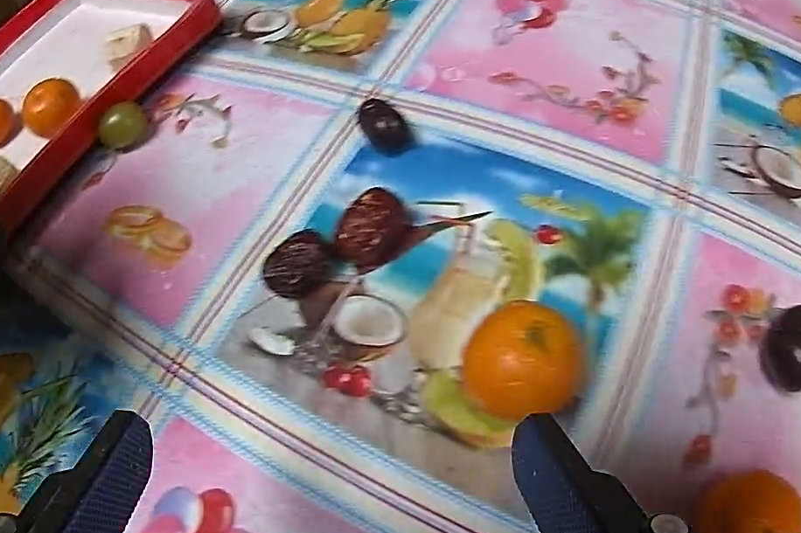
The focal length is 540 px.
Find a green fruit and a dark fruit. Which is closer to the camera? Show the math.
Green fruit: at (122, 128), depth ≈ 25.5 cm
Dark fruit: at (385, 128), depth ≈ 21.3 cm
Comparison: 21.3 < 25.5
Closer to the camera: dark fruit
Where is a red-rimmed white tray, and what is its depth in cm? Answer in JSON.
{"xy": [59, 33], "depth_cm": 36.6}
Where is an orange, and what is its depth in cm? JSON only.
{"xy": [521, 364], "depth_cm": 14.0}
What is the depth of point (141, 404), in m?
0.19
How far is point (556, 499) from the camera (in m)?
0.09
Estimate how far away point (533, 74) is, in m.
0.23
